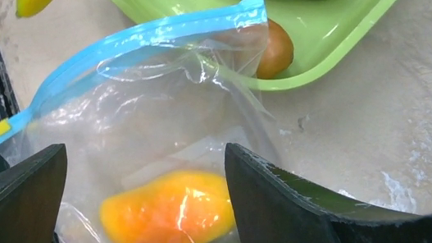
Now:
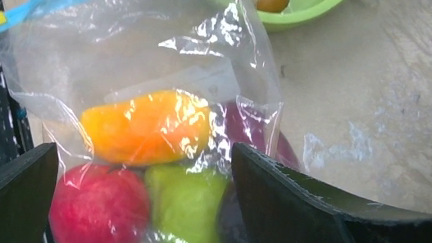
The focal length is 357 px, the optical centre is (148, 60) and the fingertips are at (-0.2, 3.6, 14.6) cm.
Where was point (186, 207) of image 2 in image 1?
out of view
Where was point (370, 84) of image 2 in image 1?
[398, 127]
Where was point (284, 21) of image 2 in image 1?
[289, 86]
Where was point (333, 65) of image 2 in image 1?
[353, 110]
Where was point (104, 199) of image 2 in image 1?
out of view
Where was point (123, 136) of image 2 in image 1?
[144, 226]
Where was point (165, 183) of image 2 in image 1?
out of view
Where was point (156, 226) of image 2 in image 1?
out of view
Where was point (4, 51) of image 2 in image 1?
[13, 156]
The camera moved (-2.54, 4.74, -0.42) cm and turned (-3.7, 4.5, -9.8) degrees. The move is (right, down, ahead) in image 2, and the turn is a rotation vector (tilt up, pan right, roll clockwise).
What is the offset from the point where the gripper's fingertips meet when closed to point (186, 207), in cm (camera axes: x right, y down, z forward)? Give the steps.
Match in image 1: out of view, so can't triangulate
Estimated depth ≈ 25.9 cm
Right of the camera = (x - centre x) · depth / focal length = (186 - 148) · 25.9 / 357 = 2.8 cm
Down from the camera = (y - centre y) · depth / focal length = (207 - 60) · 25.9 / 357 = 10.7 cm
From the fingertips = (right, down, depth) - fingertips = (2.8, 10.7, 25.9) - (-0.2, 3.6, 14.6) = (3.0, 7.1, 11.3) cm
Between the fingers? no
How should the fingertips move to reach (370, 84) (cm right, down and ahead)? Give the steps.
Match in image 1: (398, 127)
Lens distortion: small
With the camera's turn undone = (398, 127) rotated by (3.7, -4.5, 9.8) degrees = (344, 137)
Parallax in y = 137 - 84 = 53 px
Pixels from centre = 137 - 60 = 77 px
Depth = (focal length · move down - pixels from centre · move ahead) / parallax = (357 · 4.74 - 77 · (-0.42)) / 53 = (1692.18 - (-32.34)) / 53 = 1724.52 / 53 = 32.5 cm
Right of the camera ≈ 20.4 cm
Down from the camera ≈ 2.3 cm
From the fingertips = (right, down, depth) - fingertips = (20.4, 2.3, 32.5) - (-0.2, 3.6, 14.6) = (20.6, -1.3, 17.9) cm
Between the fingers? no
